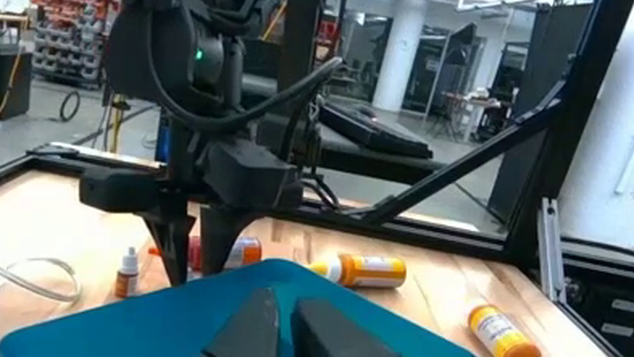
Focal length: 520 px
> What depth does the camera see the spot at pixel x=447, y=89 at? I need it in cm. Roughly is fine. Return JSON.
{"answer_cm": 460}
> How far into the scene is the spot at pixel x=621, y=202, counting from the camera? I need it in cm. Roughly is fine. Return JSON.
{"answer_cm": 341}
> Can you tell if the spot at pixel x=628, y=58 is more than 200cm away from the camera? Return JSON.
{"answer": true}
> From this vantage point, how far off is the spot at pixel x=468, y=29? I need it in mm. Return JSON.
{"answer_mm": 4571}
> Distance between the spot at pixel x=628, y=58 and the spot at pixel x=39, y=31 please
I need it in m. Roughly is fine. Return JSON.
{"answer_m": 4.36}
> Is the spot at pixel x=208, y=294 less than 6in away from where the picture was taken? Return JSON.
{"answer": false}
